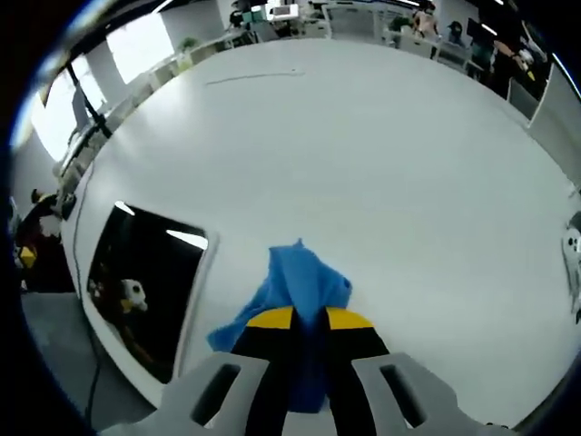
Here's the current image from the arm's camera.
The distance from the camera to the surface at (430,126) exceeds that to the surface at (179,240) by 5.5cm.
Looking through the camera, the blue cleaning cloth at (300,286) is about 10.8cm away.
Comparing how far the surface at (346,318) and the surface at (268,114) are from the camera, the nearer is the surface at (346,318).
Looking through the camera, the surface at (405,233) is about 14.2cm away.
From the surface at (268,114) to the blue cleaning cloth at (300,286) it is 23.3cm.
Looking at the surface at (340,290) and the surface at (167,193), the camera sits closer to the surface at (340,290).
